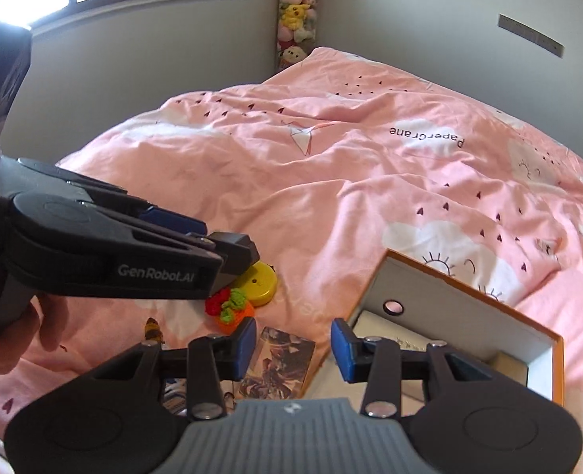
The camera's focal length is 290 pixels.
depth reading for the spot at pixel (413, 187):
431 millimetres
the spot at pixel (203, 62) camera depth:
1443 millimetres
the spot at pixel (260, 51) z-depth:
1748 millimetres
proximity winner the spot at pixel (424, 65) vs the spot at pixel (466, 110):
The spot at pixel (466, 110)
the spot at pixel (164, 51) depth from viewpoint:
1198 millimetres
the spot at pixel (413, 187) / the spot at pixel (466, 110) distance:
394 millimetres
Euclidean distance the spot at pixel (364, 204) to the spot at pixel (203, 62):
1535 millimetres
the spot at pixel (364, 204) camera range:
417 millimetres
